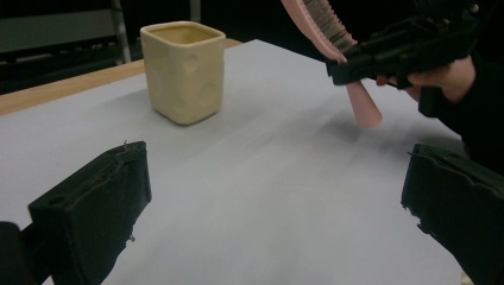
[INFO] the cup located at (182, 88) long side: 0.138 meters
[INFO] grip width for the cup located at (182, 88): 0.095 meters
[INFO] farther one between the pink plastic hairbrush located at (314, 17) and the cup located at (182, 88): the cup
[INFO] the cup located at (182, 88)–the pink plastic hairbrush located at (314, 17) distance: 0.163 meters
